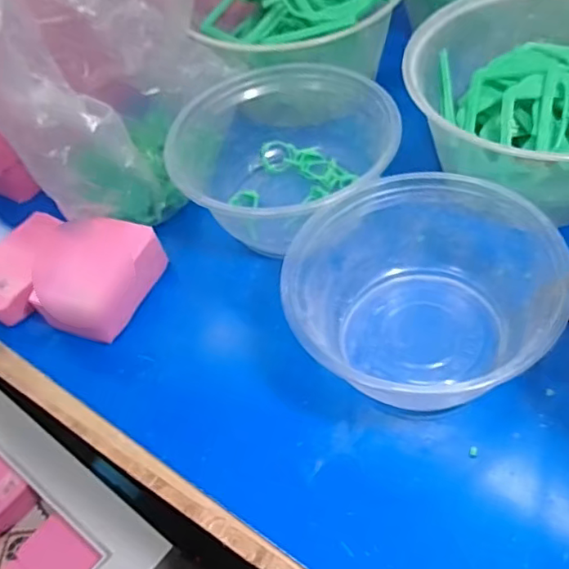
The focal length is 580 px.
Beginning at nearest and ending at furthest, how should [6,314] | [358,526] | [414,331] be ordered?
[358,526] < [414,331] < [6,314]

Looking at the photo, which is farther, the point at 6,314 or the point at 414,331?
the point at 6,314

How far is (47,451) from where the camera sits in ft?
1.622

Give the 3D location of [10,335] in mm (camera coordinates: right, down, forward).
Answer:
(-162, 35, 373)

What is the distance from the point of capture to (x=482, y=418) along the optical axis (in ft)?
0.922

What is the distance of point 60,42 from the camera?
34.7cm

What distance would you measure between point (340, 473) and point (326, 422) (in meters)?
0.030

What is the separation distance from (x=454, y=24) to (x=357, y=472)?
289 millimetres

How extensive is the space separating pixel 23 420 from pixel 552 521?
434mm

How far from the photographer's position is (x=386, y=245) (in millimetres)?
339

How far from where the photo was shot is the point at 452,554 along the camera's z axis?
0.242 meters

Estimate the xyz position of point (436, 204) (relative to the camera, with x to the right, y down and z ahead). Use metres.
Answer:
(0.086, -0.042, 0.320)

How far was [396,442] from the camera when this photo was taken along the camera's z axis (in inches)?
11.08

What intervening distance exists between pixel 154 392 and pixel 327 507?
119 millimetres

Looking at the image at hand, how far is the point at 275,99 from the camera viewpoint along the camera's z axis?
441 mm

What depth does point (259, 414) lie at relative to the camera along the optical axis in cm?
30.9

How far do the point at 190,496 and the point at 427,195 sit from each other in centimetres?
20.2

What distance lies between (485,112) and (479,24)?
6.8cm

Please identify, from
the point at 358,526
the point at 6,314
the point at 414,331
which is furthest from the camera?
the point at 6,314

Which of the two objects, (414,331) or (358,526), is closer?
(358,526)

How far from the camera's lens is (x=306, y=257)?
300 mm

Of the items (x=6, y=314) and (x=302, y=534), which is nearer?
(x=302, y=534)

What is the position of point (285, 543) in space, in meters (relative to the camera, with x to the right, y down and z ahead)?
(0.002, 0.124, 0.263)
